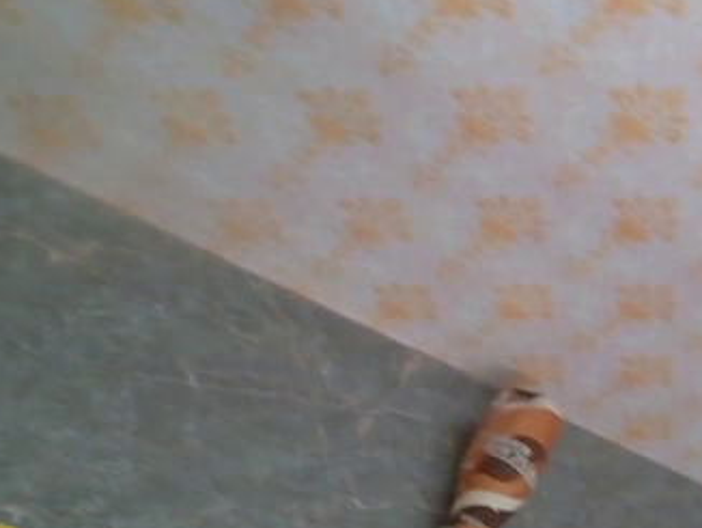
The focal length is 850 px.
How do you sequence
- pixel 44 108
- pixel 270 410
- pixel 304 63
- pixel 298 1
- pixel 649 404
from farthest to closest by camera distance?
pixel 649 404 → pixel 270 410 → pixel 44 108 → pixel 304 63 → pixel 298 1

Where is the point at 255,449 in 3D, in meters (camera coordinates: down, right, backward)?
(0.123, -0.062, -0.573)

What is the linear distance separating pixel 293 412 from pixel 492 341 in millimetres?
187

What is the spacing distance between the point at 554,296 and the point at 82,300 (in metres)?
0.339

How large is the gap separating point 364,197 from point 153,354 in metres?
0.174

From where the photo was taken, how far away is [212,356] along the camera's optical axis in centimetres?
59.1

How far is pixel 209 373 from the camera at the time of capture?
58.3 cm

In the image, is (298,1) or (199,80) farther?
(199,80)

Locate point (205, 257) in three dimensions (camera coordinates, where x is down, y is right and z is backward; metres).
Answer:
(-0.005, -0.104, -0.631)

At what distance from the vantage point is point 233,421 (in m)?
0.575

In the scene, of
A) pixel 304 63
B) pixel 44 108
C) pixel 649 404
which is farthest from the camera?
pixel 649 404

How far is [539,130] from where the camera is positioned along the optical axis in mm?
526

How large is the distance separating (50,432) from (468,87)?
0.316m

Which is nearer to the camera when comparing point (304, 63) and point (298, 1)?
point (298, 1)

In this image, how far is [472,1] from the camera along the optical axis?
46.4 centimetres

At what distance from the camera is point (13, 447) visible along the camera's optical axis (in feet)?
1.605

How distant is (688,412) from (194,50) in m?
0.535

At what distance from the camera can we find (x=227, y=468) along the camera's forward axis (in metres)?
0.555

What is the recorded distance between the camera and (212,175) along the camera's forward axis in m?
0.588

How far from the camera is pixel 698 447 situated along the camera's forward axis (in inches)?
31.30

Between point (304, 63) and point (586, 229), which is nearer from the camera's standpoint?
point (304, 63)

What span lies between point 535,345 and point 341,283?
173 millimetres

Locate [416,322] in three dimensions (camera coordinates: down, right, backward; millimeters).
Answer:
(47, 54, -688)
